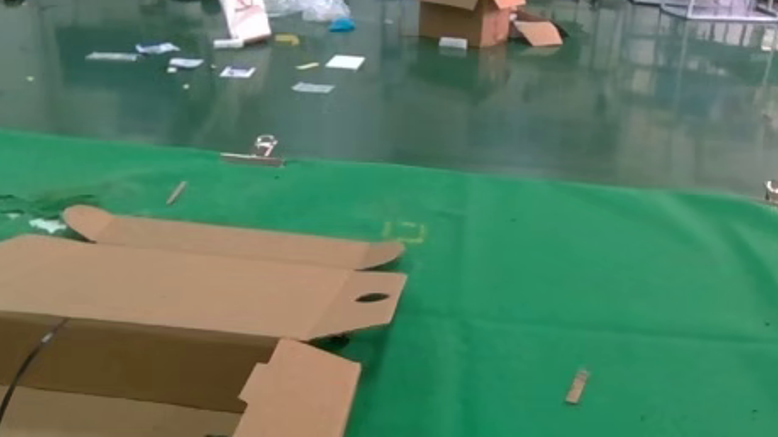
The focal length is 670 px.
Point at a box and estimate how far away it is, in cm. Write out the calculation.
Position in the image: (466, 11)
Opposite edges: (421, 8), (509, 16)
Apparent size = sqrt((509 - 421)^2 + (16 - 8)^2) = 88 px
Actual size ≈ 55.1 cm
Depth = focal length * actual size / apparent size = 670 * 55.1 / 88 = 419.5 cm
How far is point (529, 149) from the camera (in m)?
2.81
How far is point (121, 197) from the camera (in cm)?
66.6
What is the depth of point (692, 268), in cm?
59.3
